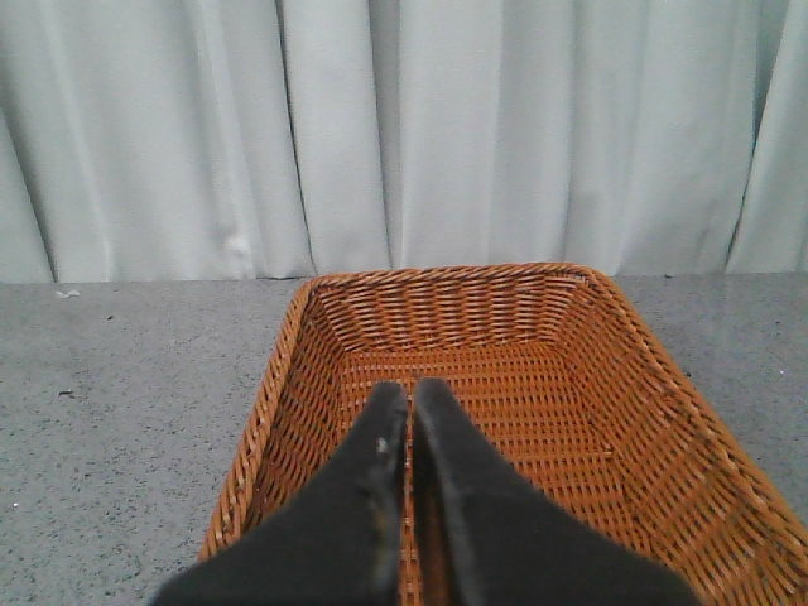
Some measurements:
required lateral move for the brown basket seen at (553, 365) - Right.
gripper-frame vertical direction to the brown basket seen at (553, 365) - Down.
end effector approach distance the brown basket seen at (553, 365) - 317 mm.
